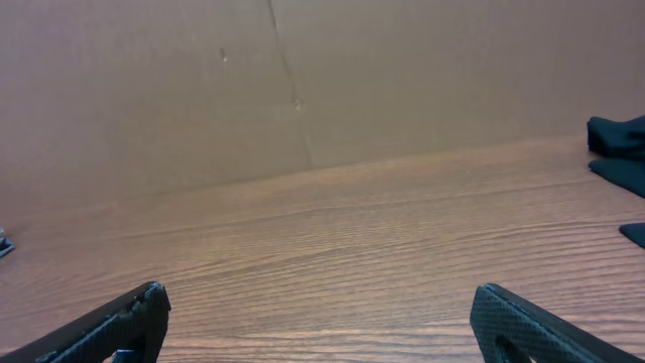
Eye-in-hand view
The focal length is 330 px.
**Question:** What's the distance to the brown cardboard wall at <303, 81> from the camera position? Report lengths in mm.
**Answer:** I'd estimate 568 mm.

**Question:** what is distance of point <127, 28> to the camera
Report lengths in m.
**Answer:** Estimated at 0.545 m.

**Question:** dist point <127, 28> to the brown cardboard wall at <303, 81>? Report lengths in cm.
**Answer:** Just about 30.8 cm.

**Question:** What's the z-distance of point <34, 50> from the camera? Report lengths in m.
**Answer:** The depth is 0.573 m.

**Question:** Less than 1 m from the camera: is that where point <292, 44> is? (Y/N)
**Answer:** Y

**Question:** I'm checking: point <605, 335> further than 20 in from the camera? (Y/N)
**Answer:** N

